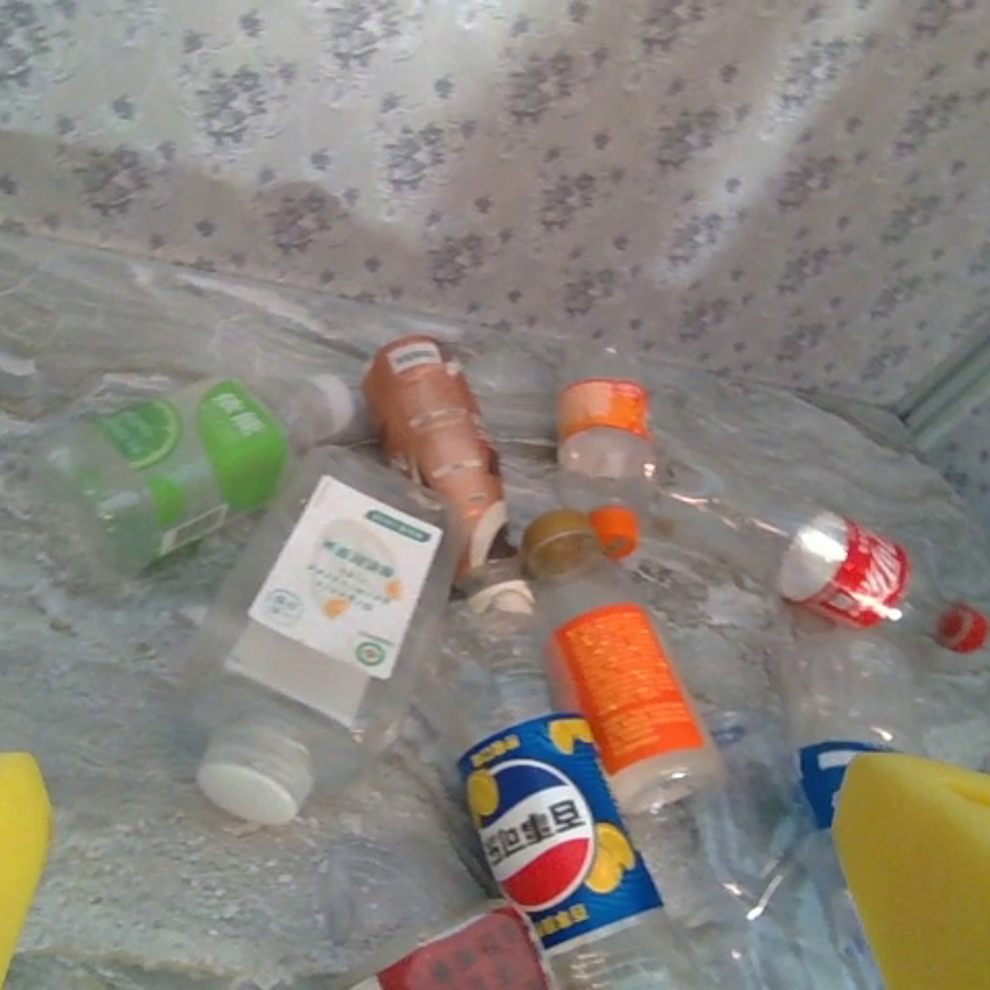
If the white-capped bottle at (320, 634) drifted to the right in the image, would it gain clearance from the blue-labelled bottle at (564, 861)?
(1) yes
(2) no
(2) no
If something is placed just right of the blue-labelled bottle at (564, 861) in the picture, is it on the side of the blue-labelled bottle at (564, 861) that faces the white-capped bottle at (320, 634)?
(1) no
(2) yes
(1) no
